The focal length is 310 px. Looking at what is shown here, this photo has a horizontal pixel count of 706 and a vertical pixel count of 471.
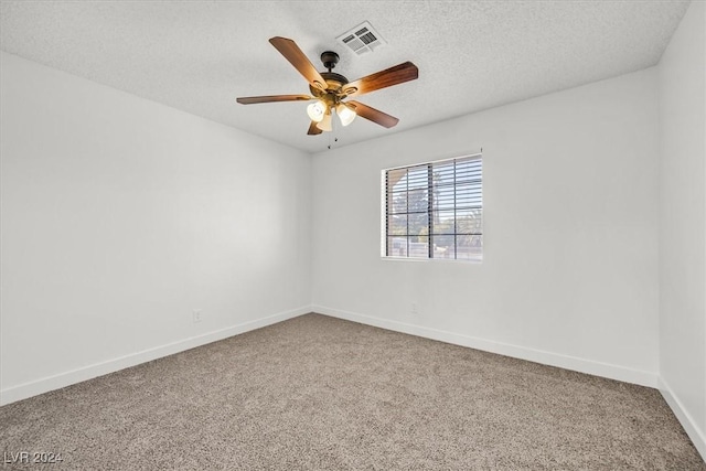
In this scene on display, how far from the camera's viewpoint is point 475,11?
1788 mm

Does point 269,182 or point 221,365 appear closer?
point 221,365

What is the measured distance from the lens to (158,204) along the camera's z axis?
300 centimetres

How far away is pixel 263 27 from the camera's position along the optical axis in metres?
1.92

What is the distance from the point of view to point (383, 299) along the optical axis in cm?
393

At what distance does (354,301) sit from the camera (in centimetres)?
422

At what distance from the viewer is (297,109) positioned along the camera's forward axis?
3135 mm

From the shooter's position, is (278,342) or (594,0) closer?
(594,0)

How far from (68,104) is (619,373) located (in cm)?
491

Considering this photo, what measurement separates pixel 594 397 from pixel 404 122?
9.83 feet

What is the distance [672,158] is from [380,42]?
2129 millimetres

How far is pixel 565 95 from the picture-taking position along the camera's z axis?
271cm

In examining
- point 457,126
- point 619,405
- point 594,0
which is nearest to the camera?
point 594,0

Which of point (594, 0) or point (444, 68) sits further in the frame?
point (444, 68)

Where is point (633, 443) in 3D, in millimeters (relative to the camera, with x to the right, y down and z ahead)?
(1589, 1180, 1734)

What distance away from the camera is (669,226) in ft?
6.99

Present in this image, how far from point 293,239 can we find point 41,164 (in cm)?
268

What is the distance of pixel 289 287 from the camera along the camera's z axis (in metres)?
4.37

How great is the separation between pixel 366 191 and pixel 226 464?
3.22 meters

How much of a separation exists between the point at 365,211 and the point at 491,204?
1.60 meters

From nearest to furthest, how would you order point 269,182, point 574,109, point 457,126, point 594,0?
point 594,0 → point 574,109 → point 457,126 → point 269,182

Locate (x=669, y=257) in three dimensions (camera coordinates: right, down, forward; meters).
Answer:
(2.20, 0.15, 2.13)

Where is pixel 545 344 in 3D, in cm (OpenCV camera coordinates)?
(176, 100, 280)
